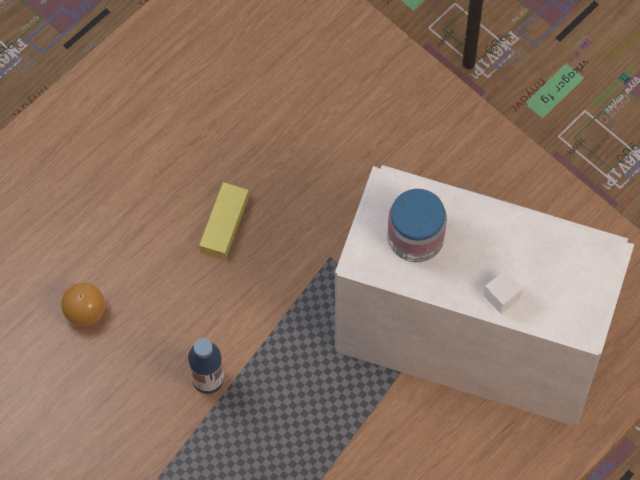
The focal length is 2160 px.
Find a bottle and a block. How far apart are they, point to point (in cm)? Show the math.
Bottle: pixel (206, 366), depth ≈ 353.7 cm
Block: pixel (224, 221), depth ≈ 373.7 cm
Offset in the image plane ≈ 24.0 cm
Depth offset = 373.7 − 353.7 = 20.0 cm
Distance = √(offset in the image plane² + depth offset²) = √(24.0² + 20.0²) = 31.2 cm
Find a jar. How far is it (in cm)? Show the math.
Position in the image: (417, 225)
Opposite edges: (415, 261), (419, 189)
Size in pixels = √((419 − 415)² + (261 − 189)²) = 72 px
Real size ≈ 11.5 cm
Depth = focal length × real size / size in pixels = 2160 × 11.5 / 72 = 345.0 cm
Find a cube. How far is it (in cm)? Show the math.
Position in the image: (503, 292)
Opposite edges: (491, 302), (515, 281)
Size in pixels = √((515 − 491)² + (302 − 281)²) = 32 px
Real size ≈ 4.9 cm
Depth = focal length × real size / size in pixels = 2160 × 4.9 / 32 = 330.8 cm
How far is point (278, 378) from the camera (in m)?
3.65
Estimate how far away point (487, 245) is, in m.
3.38
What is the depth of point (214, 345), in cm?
355.5
